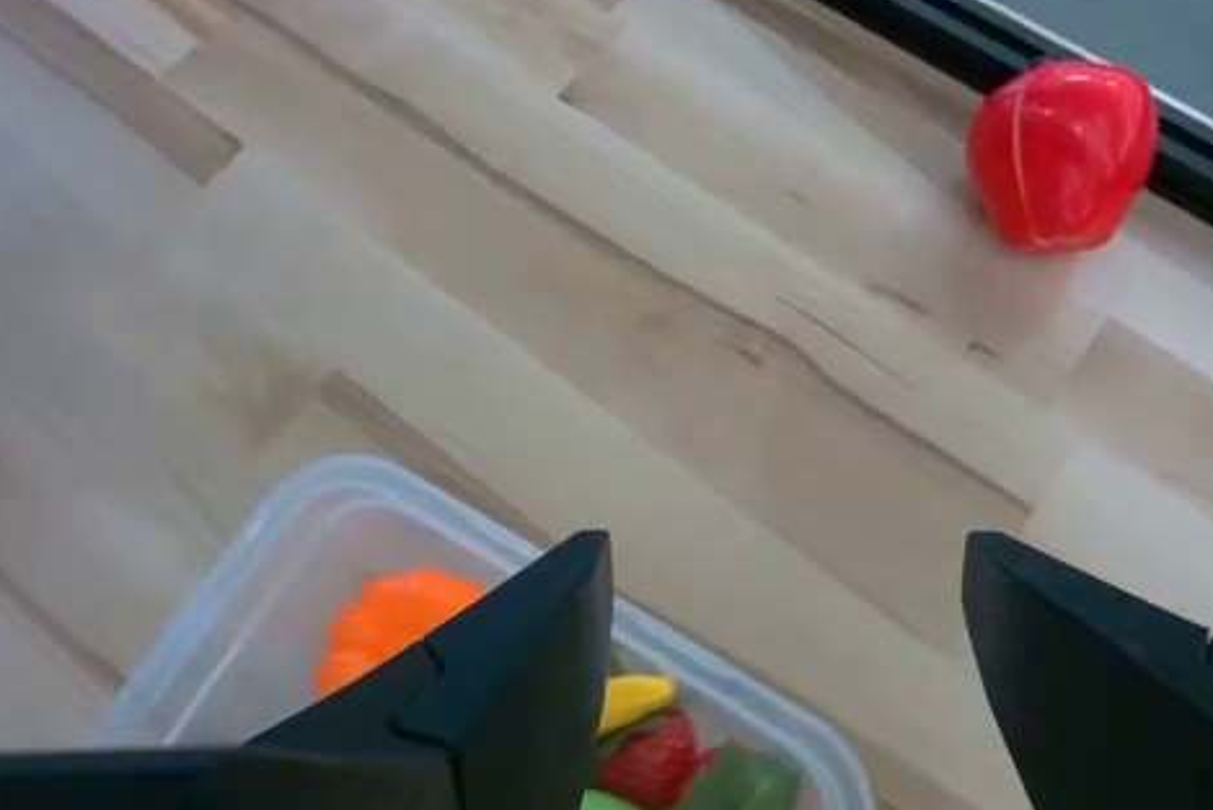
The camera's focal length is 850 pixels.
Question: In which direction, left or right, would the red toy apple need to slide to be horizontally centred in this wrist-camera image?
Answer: left

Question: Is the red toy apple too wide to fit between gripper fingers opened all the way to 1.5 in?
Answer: yes

